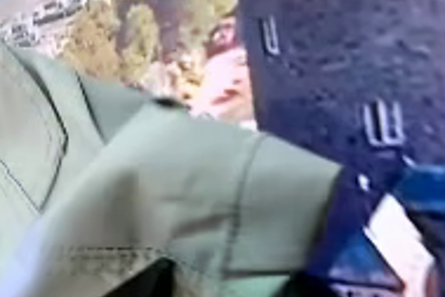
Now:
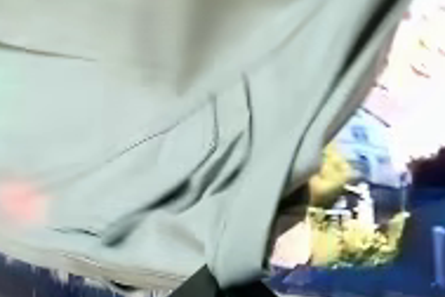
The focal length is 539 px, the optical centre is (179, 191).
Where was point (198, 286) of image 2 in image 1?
on the gripper
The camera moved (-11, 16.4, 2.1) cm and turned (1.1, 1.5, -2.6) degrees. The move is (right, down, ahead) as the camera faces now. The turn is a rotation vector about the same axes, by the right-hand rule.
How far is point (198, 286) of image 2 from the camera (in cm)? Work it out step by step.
In image 1: it moves with the camera, so can't triangulate
Depth by eye ≈ 14.1 cm
